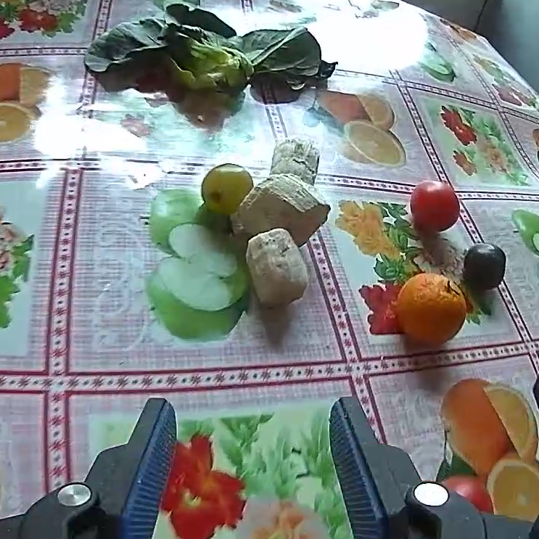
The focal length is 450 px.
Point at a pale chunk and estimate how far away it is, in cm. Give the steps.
Pixel: (279, 278)
Edge pixels: (264, 232), (288, 303)
Span in the image = sqrt((288 - 264)^2 + (303 - 232)^2) = 75 px
True span: about 3.2 cm
Distance = focal length * true span / span in the image = 450 * 3.2 / 75 = 19.2 cm
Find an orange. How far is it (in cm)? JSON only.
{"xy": [432, 304], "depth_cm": 19.1}
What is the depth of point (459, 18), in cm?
134.6
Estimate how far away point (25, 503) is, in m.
0.13
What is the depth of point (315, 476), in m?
0.16
